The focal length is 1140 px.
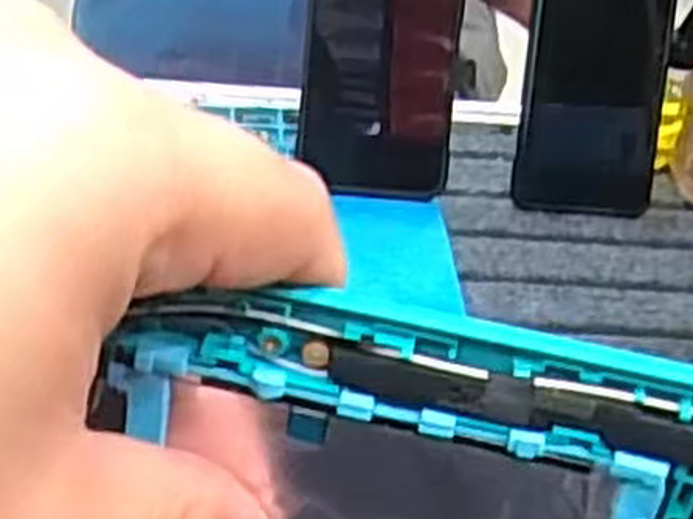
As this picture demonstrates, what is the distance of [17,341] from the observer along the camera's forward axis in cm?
14.6

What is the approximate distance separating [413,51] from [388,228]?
9.4 centimetres

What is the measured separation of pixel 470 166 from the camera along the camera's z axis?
654 millimetres

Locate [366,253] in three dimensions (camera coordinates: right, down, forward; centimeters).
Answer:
(1.0, -0.3, 57.3)

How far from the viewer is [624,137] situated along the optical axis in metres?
0.618

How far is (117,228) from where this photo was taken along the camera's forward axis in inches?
6.03

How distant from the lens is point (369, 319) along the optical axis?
0.200 m

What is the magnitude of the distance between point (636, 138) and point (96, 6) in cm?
45.5

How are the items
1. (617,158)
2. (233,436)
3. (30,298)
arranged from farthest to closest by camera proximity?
(617,158), (233,436), (30,298)

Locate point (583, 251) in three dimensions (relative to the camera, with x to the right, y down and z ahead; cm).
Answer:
(12.4, -0.4, 60.3)

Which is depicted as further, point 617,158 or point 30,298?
point 617,158

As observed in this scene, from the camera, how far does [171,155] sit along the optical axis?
0.523 feet

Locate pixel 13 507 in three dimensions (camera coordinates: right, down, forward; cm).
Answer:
(-4.6, 3.5, 15.6)

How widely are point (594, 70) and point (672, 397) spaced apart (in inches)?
17.21

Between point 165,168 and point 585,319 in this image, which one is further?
point 585,319

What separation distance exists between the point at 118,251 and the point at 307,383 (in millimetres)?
58

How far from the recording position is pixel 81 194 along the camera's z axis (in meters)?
0.148

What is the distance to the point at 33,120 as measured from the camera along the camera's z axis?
14.6 cm

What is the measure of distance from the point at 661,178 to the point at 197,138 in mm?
537

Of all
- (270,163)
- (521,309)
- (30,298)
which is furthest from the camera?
(521,309)

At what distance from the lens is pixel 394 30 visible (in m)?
0.600

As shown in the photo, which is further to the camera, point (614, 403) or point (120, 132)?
point (614, 403)

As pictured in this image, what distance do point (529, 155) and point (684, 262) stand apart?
0.099 meters
